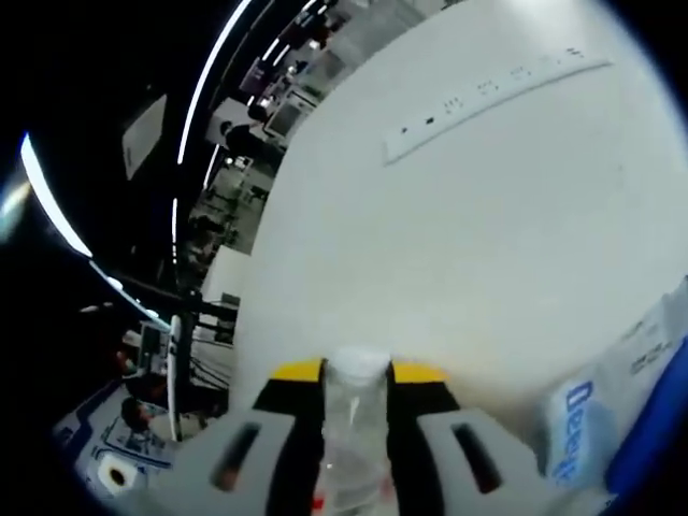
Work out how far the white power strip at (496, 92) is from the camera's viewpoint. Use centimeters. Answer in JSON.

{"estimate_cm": 12.8}

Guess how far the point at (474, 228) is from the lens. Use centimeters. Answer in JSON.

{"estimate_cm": 12.3}

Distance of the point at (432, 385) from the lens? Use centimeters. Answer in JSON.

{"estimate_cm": 8.4}

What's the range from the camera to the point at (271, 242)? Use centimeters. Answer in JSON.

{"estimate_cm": 43.5}

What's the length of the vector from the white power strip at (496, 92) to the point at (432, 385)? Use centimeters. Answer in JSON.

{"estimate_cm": 22.9}

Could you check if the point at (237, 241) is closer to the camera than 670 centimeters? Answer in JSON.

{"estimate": true}

